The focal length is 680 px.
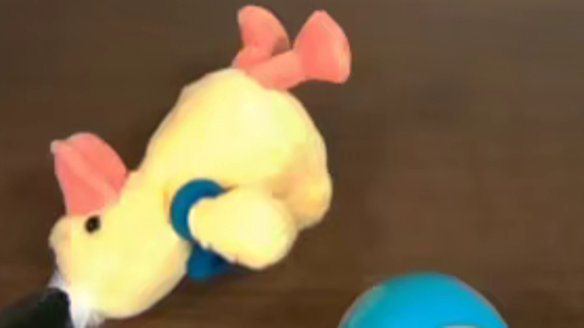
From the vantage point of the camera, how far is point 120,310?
0.874ft

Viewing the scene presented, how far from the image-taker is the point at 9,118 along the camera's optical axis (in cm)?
39.1

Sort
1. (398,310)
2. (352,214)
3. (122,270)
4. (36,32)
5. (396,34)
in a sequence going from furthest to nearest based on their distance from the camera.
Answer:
(36,32) > (396,34) > (352,214) > (122,270) > (398,310)

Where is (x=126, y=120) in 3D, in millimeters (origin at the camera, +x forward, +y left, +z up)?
(380, 86, 24)

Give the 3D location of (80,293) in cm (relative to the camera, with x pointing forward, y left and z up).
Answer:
(26.2, 7.2, -4.5)

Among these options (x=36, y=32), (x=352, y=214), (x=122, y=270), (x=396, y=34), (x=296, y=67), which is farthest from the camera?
(x=36, y=32)

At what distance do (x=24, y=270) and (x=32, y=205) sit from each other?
0.128 ft

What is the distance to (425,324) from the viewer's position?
198mm

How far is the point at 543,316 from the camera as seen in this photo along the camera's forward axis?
262 millimetres

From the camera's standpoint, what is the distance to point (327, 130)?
359 mm

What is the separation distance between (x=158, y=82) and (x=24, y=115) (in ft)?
0.231

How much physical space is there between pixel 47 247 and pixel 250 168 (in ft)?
0.338

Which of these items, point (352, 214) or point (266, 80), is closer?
point (266, 80)

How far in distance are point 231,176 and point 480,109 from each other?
0.157m

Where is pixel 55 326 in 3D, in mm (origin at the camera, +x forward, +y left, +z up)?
(100, 31, -21)

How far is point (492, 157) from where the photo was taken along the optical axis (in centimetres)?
33.1

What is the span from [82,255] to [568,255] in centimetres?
19.1

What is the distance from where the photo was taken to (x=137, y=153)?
0.358m

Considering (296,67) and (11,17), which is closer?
(296,67)

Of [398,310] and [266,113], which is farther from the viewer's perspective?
[266,113]

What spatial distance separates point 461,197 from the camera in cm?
31.3

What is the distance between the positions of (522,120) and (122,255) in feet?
0.687

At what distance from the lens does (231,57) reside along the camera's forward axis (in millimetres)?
419
